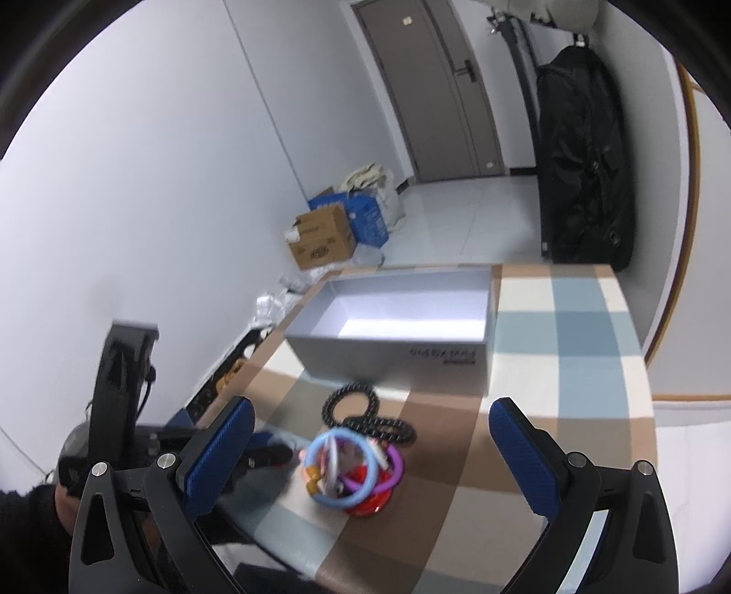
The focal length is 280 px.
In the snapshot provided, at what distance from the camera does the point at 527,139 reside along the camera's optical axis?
1.725 metres

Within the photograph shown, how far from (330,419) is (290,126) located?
153.0 cm

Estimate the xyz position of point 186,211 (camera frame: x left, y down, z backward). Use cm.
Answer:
(70.1, -39.5, -83.1)

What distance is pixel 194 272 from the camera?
0.899 meters

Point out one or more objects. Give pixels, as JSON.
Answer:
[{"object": "purple ring", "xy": [396, 466]}]

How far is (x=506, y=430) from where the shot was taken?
0.087m

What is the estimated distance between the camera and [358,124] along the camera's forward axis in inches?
68.70

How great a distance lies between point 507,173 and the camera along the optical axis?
2034mm

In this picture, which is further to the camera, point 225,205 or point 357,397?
point 225,205

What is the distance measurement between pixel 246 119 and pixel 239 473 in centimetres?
140.0

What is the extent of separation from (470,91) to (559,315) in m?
2.396

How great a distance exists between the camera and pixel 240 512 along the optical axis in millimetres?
177

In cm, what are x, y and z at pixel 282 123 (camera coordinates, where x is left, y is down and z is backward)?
(47.5, -101.1, -115.7)

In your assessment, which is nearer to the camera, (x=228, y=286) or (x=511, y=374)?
(x=511, y=374)

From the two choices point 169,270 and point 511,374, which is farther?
point 169,270

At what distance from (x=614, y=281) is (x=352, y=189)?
4.718ft

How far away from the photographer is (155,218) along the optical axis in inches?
28.52

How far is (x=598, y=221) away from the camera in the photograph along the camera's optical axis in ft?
1.085
